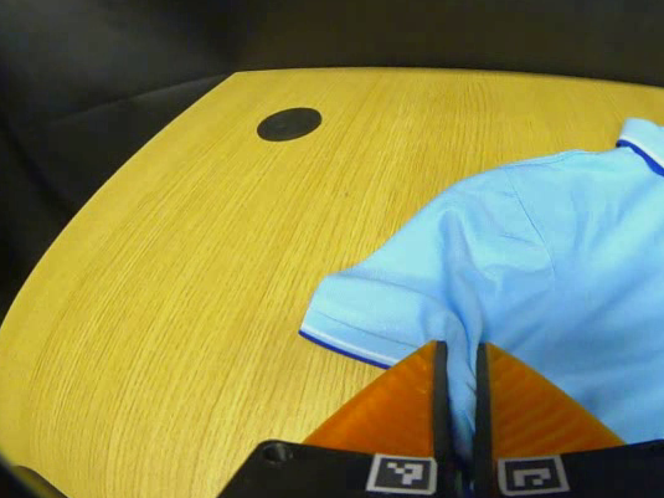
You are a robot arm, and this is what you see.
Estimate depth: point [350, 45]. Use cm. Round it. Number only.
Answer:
34
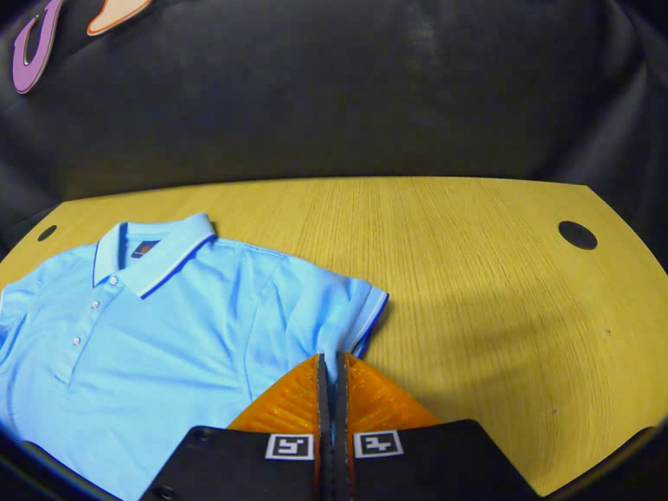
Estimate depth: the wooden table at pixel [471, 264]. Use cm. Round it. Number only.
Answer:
22
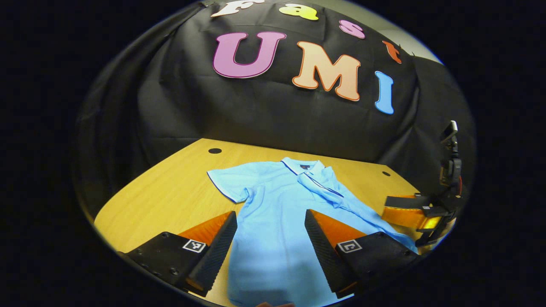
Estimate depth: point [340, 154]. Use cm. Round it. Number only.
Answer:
62
